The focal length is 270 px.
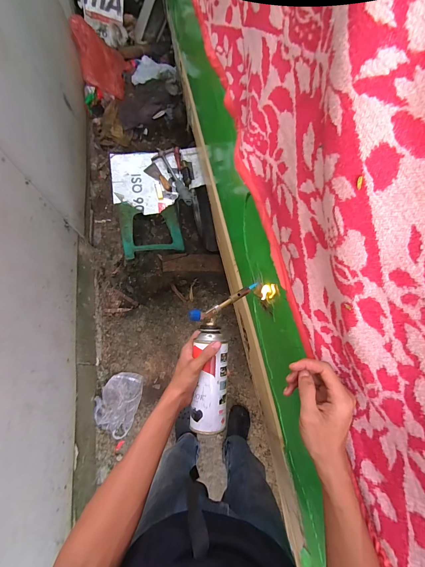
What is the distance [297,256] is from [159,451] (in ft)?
1.213

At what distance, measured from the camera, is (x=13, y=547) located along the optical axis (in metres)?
0.638

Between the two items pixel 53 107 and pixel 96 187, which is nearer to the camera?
pixel 53 107

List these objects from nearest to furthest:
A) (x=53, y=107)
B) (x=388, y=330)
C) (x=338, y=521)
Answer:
(x=388, y=330)
(x=338, y=521)
(x=53, y=107)

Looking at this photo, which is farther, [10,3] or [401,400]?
[10,3]

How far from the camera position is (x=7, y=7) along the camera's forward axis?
0.855 meters

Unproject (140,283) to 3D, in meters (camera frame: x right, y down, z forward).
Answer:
(-0.380, 0.003, 1.407)

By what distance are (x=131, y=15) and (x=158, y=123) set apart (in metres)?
0.665

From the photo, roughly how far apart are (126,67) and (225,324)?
60.17 inches

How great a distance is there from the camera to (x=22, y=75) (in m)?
0.893

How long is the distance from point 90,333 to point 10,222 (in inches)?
24.51

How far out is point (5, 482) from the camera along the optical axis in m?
0.650

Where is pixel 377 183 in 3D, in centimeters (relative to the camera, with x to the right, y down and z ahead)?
(15.0, -9.1, 24.2)

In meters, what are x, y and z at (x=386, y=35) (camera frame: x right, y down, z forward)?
(0.133, -0.189, 0.204)

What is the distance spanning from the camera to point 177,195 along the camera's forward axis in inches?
40.79

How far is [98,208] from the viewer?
1.484 m

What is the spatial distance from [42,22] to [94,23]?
64.9cm

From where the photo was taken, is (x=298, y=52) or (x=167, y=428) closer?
(x=298, y=52)

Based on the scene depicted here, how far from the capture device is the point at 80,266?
48.09 inches

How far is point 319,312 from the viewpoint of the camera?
1.248 ft

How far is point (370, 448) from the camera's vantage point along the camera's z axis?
0.329 metres

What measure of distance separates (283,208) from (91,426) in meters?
1.188

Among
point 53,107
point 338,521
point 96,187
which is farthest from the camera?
point 96,187
